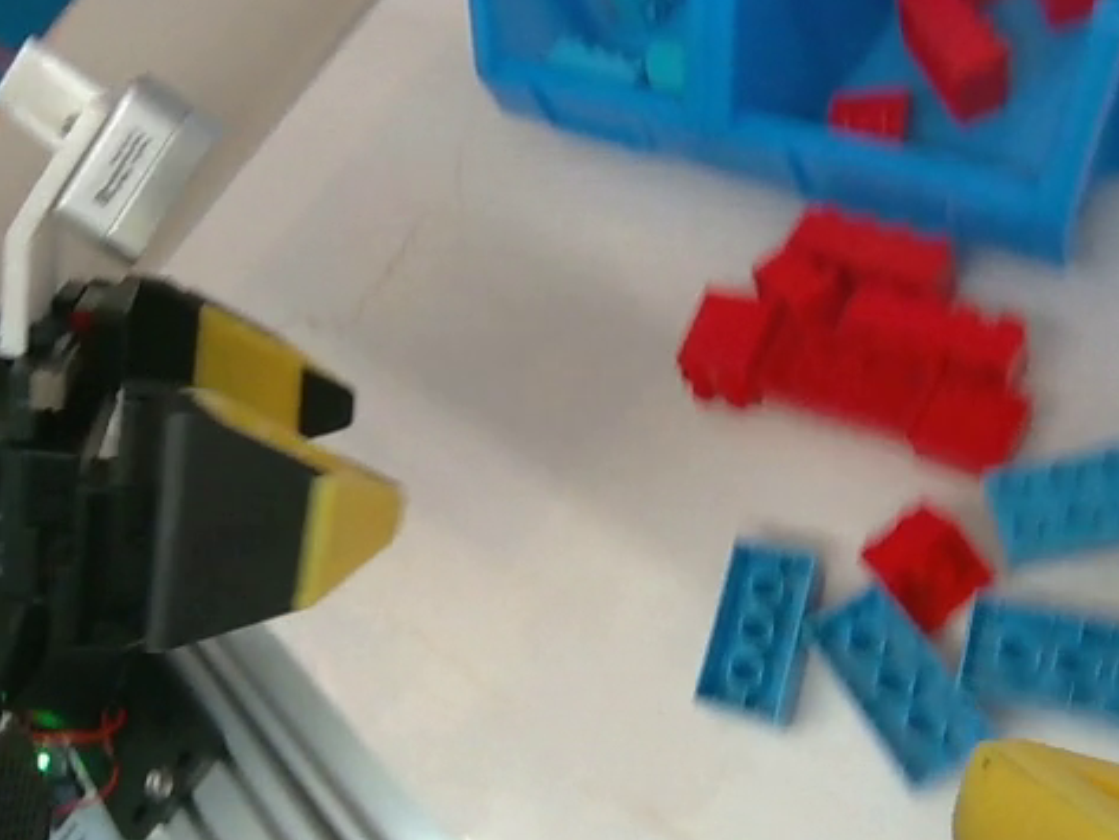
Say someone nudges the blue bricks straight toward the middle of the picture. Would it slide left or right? left
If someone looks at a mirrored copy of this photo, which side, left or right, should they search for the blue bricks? left
